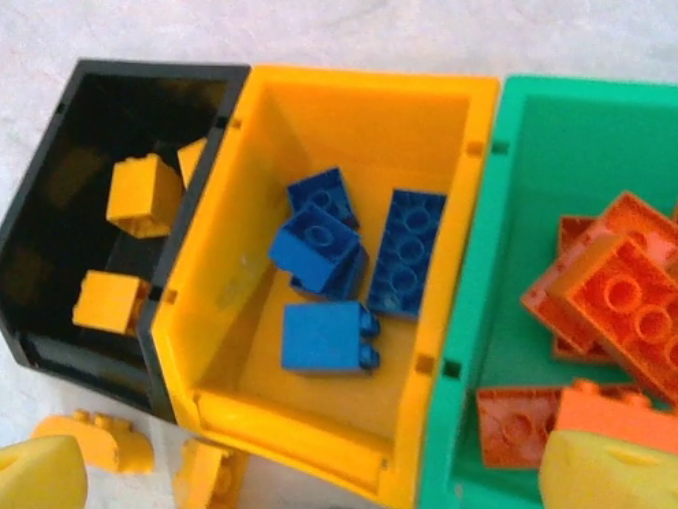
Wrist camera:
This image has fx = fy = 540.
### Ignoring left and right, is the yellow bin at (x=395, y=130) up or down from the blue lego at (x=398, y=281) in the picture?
up

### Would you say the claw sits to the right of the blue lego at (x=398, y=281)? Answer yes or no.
no

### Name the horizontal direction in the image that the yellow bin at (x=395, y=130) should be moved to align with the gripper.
left

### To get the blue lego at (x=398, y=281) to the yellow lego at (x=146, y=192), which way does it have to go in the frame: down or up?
up

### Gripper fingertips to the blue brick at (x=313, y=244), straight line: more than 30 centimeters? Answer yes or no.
no

